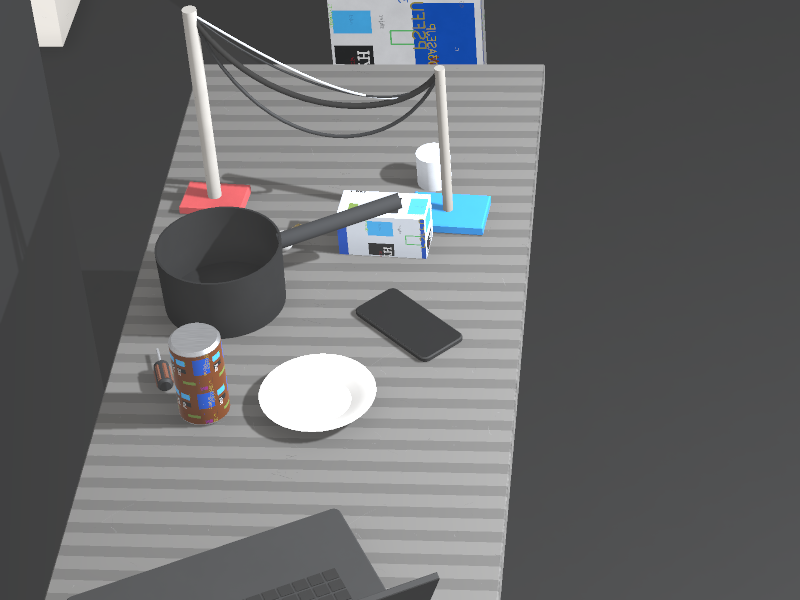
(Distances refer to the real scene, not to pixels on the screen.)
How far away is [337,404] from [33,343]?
0.821m

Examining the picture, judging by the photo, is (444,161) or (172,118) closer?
(444,161)

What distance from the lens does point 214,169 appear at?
3329mm

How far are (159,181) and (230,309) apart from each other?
1.745 m

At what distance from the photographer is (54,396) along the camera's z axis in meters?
3.801

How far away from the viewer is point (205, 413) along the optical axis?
117.73 inches

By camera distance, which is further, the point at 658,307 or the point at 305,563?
the point at 658,307

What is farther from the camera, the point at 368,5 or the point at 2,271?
the point at 368,5

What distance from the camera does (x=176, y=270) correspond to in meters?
3.225

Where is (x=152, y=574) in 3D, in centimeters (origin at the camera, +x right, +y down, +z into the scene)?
(-29.3, 32.5, 279.0)

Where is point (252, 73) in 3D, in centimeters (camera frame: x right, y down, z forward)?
(-20.1, -30.9, 321.7)

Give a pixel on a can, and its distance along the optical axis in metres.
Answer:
(199, 373), 2.948 metres

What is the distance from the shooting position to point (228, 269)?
324.9 centimetres

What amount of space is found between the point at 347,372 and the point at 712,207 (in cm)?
174.0

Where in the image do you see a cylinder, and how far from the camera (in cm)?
(429, 167), 334.1 cm

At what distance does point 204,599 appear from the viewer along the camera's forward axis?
9.030 ft

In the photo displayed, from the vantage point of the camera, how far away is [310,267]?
3.247m

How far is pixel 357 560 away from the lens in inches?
109.70

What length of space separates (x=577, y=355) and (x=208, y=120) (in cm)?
124.0
